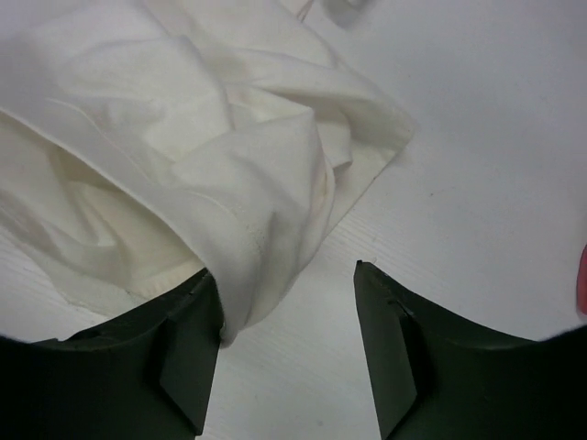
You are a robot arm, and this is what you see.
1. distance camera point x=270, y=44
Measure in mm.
~257 millimetres
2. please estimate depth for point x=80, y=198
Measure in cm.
~19.5 centimetres
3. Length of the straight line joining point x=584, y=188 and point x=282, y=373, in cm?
~28.9 centimetres
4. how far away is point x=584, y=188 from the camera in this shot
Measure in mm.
~296 millimetres
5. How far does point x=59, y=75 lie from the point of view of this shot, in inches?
~6.7 inches
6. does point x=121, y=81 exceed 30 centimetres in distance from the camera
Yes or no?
no
